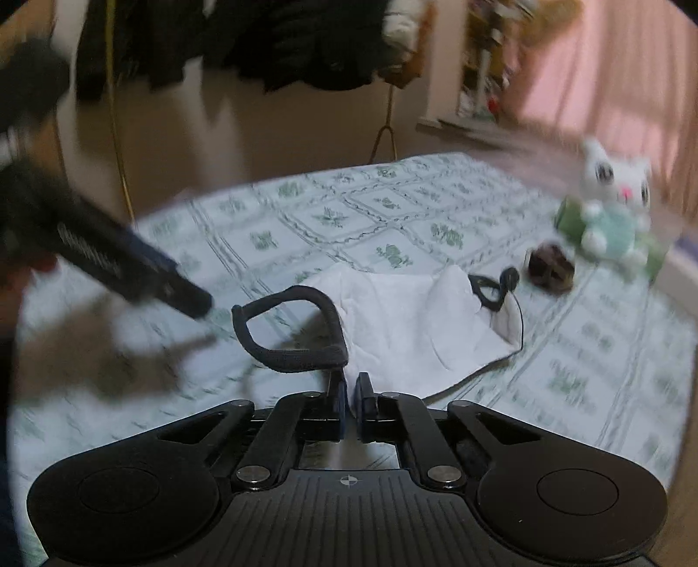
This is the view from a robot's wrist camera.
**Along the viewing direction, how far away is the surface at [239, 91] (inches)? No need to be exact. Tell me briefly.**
Roughly 41 inches from the viewpoint.

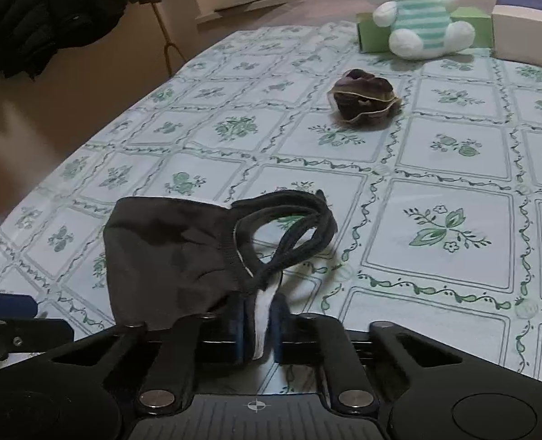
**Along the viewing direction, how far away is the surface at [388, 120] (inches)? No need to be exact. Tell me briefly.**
Roughly 11 inches from the viewpoint.

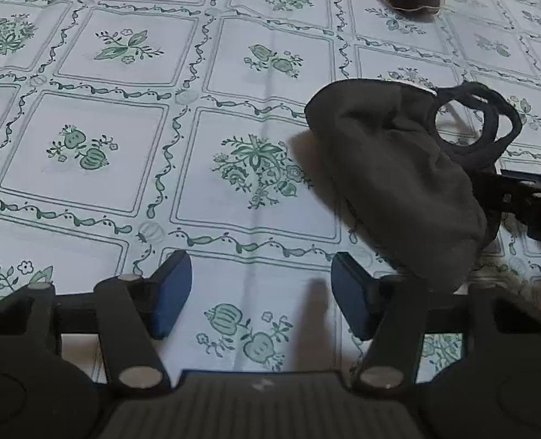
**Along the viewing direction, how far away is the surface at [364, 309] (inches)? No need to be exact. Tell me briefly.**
Roughly 4 inches from the viewpoint.

